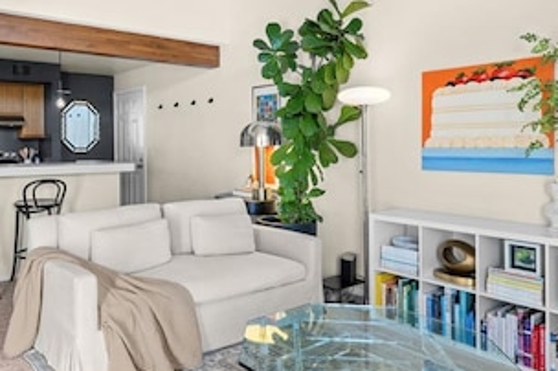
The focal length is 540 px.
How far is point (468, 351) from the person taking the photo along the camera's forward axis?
8.56 ft

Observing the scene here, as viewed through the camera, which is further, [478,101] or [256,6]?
[256,6]

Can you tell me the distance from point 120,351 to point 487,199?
8.51ft

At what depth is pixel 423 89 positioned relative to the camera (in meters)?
4.13

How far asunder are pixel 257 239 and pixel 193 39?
2.31 metres

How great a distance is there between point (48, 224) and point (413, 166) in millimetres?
2688

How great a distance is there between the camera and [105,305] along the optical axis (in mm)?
2744

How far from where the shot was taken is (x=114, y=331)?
276cm

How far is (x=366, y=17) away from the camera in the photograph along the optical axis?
4.43m

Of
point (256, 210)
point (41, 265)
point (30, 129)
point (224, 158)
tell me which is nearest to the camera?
point (41, 265)

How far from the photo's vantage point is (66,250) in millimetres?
3305

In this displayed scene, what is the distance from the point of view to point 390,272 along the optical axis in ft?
12.8

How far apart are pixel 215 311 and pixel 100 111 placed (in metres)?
5.44

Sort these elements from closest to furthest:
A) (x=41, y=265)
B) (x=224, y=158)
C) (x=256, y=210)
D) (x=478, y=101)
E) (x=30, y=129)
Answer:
(x=41, y=265), (x=478, y=101), (x=256, y=210), (x=224, y=158), (x=30, y=129)

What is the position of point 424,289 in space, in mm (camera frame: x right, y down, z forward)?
(925, 664, 3776)

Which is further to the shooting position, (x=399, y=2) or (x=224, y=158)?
(x=224, y=158)

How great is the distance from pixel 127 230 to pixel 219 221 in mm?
726

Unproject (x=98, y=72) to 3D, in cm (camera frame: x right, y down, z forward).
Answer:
(-273, -170, 764)

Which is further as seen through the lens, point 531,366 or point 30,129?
point 30,129

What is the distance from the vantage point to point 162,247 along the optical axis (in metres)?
3.61

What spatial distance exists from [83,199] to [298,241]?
263cm

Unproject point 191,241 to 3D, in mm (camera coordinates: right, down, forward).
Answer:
(-650, 398, 3876)

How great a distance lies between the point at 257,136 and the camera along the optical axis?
4581 mm
